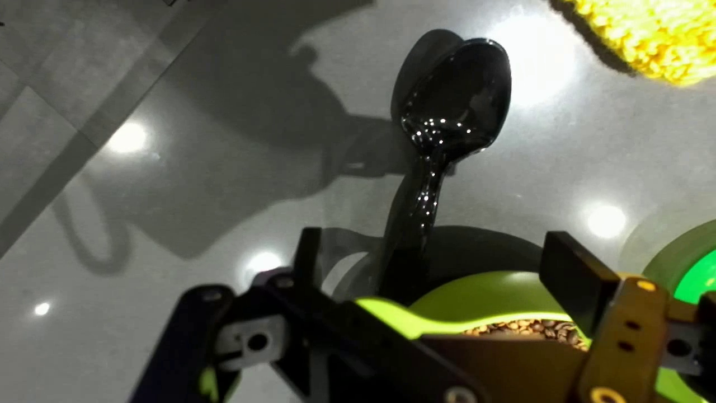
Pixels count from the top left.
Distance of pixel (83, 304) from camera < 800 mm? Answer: yes
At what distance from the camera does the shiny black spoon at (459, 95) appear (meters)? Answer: Its depth is about 0.22 m.
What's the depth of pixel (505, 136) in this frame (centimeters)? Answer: Pixel (505, 136) sits about 25 cm away.
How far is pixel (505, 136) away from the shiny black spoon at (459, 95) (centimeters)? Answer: Best guess: 5 cm.
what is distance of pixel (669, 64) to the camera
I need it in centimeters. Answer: Close to 21 cm.
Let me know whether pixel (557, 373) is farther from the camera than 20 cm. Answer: no
